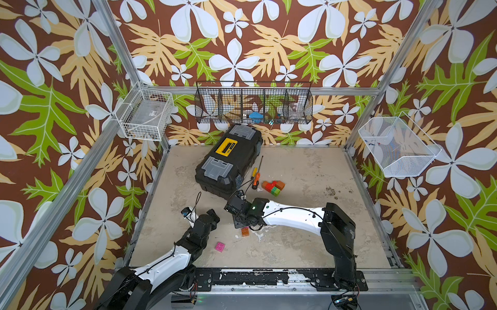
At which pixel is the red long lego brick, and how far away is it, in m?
(269, 186), 1.024 m
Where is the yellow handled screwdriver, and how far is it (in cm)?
(255, 171), 109.2 cm
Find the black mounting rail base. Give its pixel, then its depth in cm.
(321, 280), 75.4 cm
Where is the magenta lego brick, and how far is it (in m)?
(219, 246), 0.825 m
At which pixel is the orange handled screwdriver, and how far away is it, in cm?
(256, 178), 105.7 cm
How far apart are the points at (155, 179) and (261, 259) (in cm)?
75.4
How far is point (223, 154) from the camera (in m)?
0.951
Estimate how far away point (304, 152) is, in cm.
120.8
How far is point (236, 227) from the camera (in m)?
0.748
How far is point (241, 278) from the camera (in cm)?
76.8
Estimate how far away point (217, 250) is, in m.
0.833
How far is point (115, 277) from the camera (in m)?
0.440
